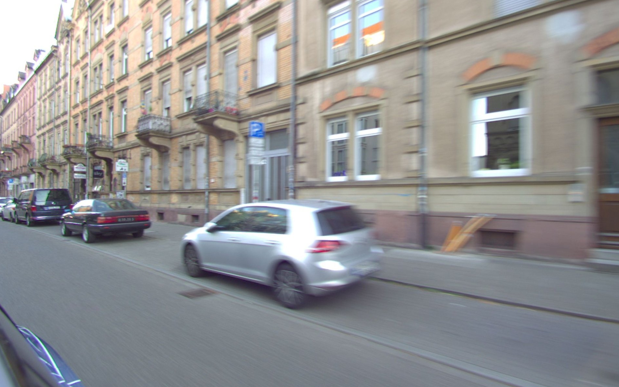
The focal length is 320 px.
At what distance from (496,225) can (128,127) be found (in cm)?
2064

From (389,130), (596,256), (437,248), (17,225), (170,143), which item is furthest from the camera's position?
(17,225)

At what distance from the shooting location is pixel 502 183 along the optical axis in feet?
23.1

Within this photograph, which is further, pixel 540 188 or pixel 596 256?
pixel 540 188

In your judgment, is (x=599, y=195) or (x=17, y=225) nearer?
(x=599, y=195)

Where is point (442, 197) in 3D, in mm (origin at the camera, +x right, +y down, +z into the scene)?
(3212, 89, 7877)

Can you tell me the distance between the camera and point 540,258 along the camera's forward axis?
21.6 feet

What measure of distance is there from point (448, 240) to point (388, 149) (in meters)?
2.66

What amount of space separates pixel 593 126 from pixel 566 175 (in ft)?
3.18

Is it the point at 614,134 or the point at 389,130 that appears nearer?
the point at 614,134

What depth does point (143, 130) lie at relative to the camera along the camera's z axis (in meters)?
16.2

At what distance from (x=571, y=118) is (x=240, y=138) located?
10.2 metres

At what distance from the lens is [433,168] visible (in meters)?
8.03

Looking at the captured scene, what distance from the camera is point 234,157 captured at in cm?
1301

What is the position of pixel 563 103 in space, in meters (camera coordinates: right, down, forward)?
(4.97, -1.72, 6.41)

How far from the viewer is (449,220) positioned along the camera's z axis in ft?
25.3

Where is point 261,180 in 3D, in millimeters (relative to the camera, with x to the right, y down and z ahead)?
(-1817, -469, 12362)

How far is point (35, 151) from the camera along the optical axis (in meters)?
37.0

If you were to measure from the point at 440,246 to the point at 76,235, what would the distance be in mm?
13197

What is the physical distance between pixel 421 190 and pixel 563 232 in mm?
2858

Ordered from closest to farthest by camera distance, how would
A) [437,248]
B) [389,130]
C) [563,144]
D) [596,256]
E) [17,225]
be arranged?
[596,256]
[563,144]
[437,248]
[389,130]
[17,225]

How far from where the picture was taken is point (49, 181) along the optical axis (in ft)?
108

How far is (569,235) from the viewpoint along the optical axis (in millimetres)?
6275
